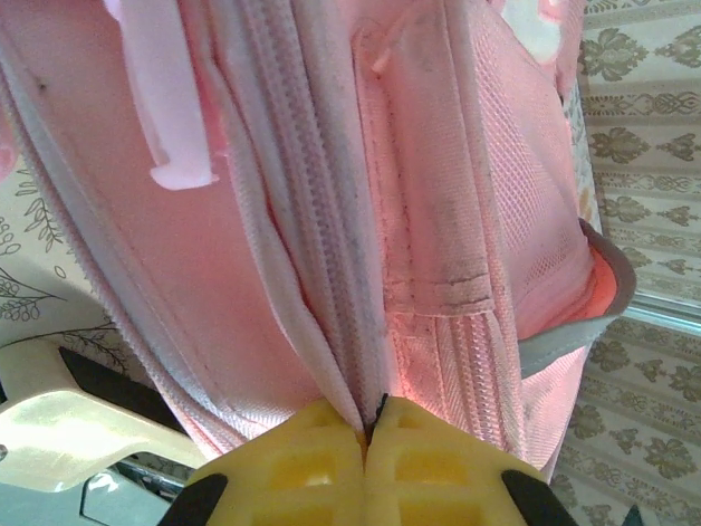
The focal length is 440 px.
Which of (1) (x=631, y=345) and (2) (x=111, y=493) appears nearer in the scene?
(2) (x=111, y=493)

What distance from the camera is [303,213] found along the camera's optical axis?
7.2 cm

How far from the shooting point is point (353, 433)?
0.074m

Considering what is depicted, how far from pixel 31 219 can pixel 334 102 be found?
145 mm

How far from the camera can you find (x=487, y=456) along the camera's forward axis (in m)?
0.067

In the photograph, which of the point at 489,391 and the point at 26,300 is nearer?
the point at 489,391

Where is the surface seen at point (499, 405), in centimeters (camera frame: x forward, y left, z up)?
(9.6, -3.3, -3.2)

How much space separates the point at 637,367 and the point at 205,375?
945mm

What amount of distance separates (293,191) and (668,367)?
0.961 meters

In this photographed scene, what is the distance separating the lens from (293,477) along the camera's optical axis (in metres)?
0.069

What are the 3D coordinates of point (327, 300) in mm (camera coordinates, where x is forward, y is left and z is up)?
(75, 4, -6)

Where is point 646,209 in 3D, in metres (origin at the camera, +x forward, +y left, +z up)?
(0.652, -0.452, 0.082)

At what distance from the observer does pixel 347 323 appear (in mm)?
76

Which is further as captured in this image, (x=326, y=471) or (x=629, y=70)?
(x=629, y=70)

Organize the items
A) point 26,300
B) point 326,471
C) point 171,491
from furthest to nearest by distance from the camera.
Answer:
point 171,491 > point 26,300 > point 326,471

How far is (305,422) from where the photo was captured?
3.17 inches

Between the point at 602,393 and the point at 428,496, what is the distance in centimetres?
92.6

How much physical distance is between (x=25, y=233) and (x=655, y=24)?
55.9 centimetres

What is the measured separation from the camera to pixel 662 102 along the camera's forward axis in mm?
498

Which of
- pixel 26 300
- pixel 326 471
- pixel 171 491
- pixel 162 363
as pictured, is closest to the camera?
pixel 326 471

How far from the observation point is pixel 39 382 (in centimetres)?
14.0

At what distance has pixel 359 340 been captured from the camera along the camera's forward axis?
0.077 meters

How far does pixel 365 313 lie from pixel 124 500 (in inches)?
6.12
